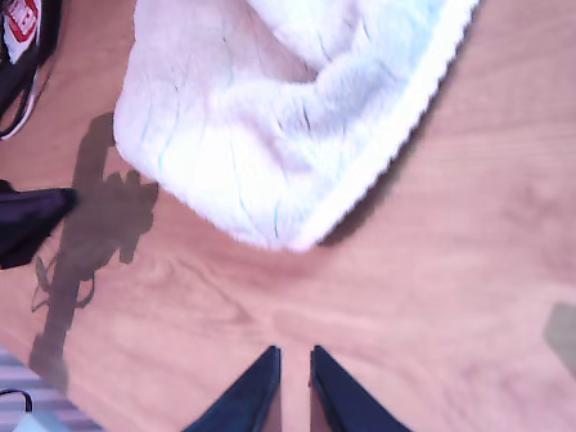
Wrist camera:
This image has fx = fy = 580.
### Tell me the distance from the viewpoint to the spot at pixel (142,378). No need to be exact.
About 35 cm from the camera.

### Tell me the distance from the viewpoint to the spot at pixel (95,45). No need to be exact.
About 52 cm from the camera.

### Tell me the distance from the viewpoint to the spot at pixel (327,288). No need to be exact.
About 23 cm from the camera.

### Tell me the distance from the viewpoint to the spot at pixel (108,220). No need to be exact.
About 43 cm from the camera.

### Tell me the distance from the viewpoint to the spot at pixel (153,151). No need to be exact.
About 30 cm from the camera.

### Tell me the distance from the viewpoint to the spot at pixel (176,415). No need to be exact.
About 31 cm from the camera.

